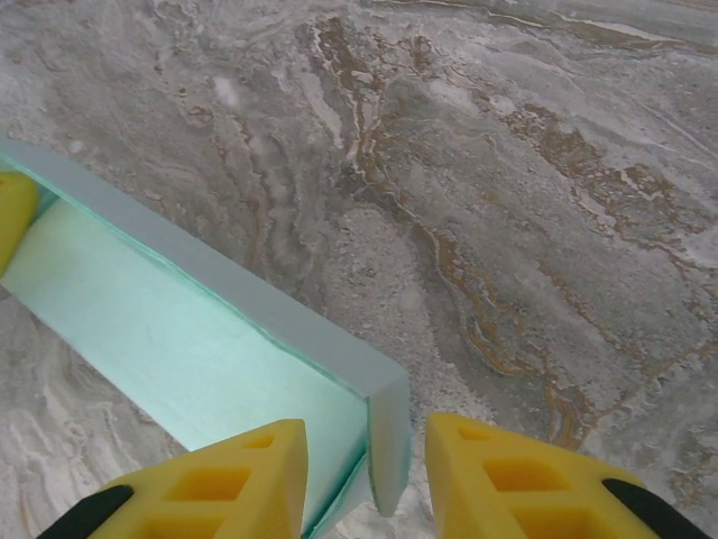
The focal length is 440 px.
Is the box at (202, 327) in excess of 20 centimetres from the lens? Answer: No.
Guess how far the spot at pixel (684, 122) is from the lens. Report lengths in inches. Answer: ~9.6 inches.
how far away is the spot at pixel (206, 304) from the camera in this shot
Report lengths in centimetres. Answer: ~13.6 centimetres.
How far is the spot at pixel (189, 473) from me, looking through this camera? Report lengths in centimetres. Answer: ~6.9 centimetres.
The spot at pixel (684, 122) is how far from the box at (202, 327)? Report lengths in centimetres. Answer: ~27.6 centimetres.
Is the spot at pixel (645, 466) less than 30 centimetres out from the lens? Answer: Yes.
